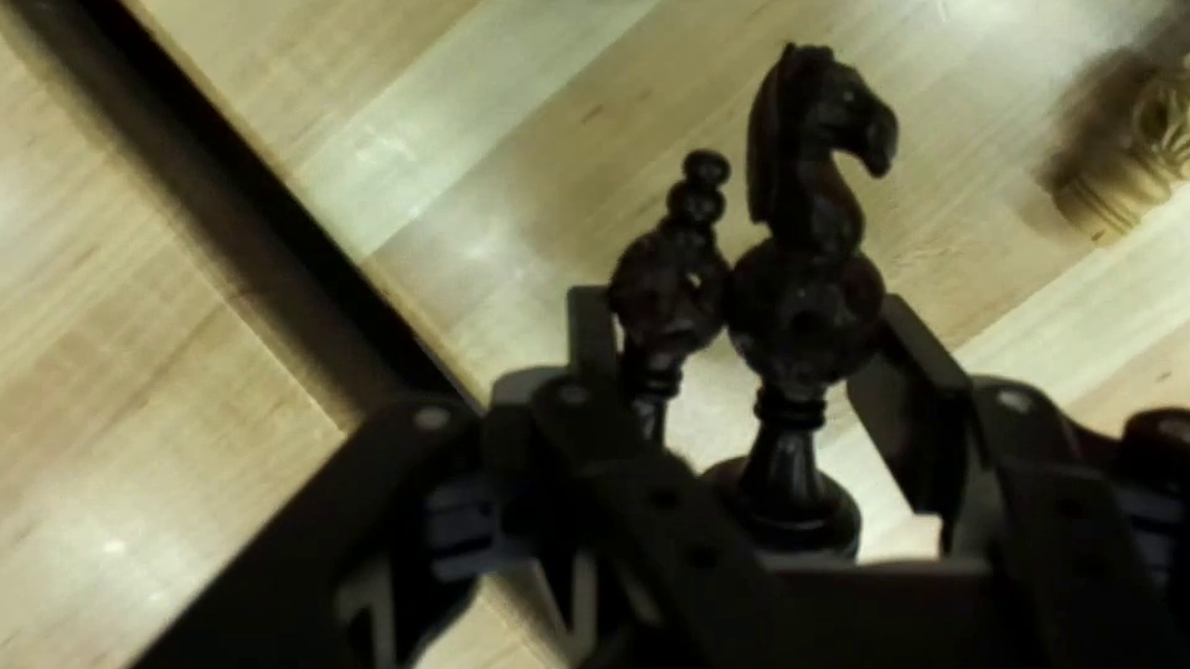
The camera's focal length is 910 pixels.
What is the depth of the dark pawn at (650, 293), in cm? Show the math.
Real span: about 2.0 cm
Edges: (608, 289), (722, 300)
Span in pixels = sqrt((722 - 608)^2 + (300 - 289)^2) = 115 px
Depth = focal length * real span / span in pixels = 910 * 2.0 / 115 = 15.8 cm
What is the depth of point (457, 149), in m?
0.21
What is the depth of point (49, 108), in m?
0.22
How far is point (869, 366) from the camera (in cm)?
16.0
